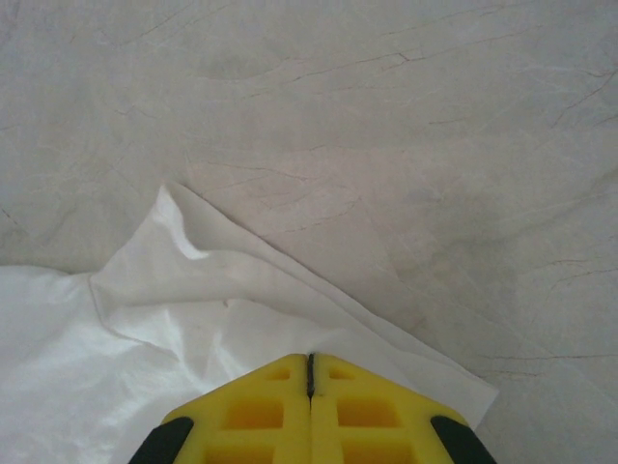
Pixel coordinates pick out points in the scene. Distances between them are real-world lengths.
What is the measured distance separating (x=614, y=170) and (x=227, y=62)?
0.173m

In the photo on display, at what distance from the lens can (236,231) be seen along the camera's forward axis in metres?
0.193

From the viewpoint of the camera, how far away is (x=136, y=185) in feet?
0.709

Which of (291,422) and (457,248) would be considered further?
(457,248)

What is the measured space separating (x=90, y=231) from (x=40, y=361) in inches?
3.97

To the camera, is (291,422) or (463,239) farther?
(463,239)

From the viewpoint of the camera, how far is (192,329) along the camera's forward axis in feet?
0.646

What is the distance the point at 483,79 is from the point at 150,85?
169 mm

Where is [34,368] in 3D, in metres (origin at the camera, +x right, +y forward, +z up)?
(-0.183, 0.255, -0.092)

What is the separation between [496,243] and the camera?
14.9 cm

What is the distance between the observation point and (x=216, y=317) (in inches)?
7.57

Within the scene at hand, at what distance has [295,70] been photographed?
178 millimetres

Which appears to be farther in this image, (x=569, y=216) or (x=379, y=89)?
(x=379, y=89)

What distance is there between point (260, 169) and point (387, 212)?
0.066m

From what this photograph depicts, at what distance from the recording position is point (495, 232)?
14.9cm

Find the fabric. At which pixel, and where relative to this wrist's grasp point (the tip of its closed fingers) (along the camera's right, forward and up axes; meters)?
[146,367], offset (-0.093, 0.125, -0.042)

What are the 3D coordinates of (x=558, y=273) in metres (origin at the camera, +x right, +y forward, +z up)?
(0.096, 0.142, -0.015)

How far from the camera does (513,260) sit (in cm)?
14.7
